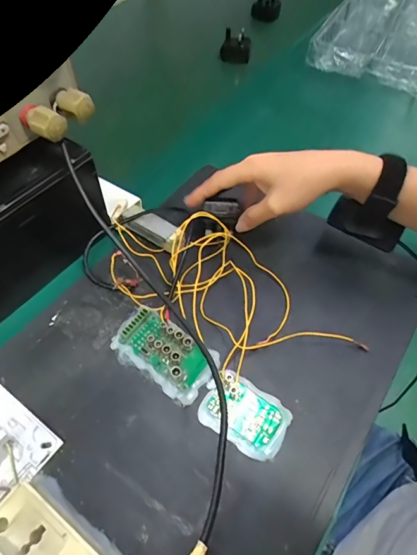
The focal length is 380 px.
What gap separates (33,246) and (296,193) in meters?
0.25

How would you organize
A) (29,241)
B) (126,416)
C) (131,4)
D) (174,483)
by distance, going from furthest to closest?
(131,4) > (29,241) > (126,416) > (174,483)

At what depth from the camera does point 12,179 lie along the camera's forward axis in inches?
12.22

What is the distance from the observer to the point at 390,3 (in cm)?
73.6

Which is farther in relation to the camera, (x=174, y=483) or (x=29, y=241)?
(x=29, y=241)

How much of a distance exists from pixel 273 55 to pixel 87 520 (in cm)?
79.9

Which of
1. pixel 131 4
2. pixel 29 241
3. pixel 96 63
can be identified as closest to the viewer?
pixel 29 241

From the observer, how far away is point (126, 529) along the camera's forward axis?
26.3cm

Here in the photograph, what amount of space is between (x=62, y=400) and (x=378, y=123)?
2.057ft

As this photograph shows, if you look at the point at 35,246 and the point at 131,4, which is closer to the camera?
the point at 35,246

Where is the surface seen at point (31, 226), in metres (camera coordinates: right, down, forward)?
(-0.172, -0.049, 0.369)

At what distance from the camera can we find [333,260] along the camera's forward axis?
397mm

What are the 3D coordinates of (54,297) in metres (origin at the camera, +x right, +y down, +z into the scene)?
(-0.149, 0.020, 0.367)

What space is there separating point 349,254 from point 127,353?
245mm

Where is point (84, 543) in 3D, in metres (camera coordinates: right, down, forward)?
(-0.076, 0.164, 0.234)

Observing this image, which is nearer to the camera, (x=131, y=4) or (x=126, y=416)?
(x=126, y=416)

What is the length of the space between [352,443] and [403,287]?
0.541 feet

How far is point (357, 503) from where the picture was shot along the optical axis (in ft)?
1.39

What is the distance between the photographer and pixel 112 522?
0.872 ft

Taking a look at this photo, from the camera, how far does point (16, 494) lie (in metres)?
0.25

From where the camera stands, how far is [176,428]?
0.991 ft

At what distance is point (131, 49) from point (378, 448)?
110.1cm

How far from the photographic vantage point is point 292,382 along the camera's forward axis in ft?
1.05
